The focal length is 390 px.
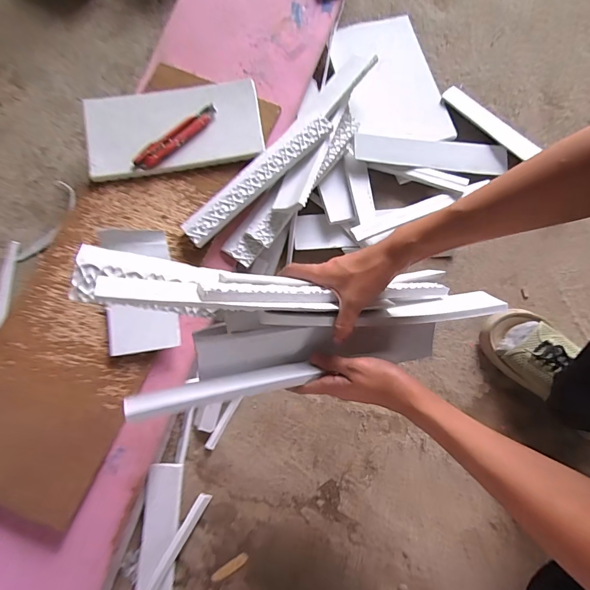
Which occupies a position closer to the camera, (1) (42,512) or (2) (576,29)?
(1) (42,512)

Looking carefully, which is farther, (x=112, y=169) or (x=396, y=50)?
(x=396, y=50)

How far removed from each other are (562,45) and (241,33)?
23.62 inches

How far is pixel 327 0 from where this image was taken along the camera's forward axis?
72.2 cm

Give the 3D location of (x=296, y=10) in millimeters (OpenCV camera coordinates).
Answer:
(5, -496, 721)

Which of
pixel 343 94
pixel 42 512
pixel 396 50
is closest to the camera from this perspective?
pixel 42 512

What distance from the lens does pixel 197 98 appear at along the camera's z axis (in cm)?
65.1

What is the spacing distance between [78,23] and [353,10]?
1.742 feet

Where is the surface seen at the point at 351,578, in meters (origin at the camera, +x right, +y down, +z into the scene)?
(0.083, 0.411, 0.544)

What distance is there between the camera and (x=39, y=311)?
59.9 centimetres

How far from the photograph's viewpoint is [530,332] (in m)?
0.582

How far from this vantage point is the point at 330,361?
1.276 ft

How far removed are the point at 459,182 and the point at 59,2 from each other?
84.6cm

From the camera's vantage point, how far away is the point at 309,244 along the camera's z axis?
0.664 metres

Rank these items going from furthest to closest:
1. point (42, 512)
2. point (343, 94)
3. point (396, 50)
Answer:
point (396, 50) → point (343, 94) → point (42, 512)

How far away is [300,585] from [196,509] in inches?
7.41

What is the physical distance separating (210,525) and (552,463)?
19.12 inches

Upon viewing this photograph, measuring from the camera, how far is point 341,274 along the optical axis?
37.7cm

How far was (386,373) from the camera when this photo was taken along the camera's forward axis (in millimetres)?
354

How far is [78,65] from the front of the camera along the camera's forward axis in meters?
0.785

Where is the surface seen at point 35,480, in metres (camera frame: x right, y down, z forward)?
(-0.350, 0.253, 0.539)

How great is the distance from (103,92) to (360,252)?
0.665 m

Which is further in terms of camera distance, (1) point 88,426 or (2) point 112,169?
(2) point 112,169
